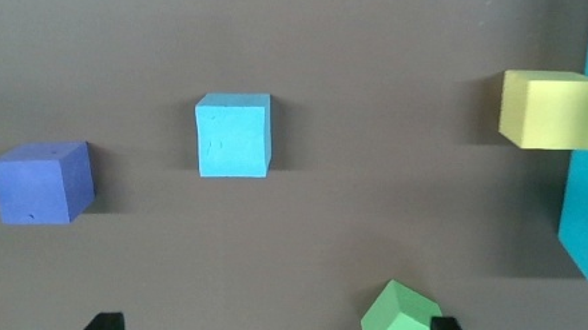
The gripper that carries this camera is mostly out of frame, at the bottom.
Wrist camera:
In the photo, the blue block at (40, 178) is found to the left of the gripper.
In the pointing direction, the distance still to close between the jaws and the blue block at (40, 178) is 289 mm.
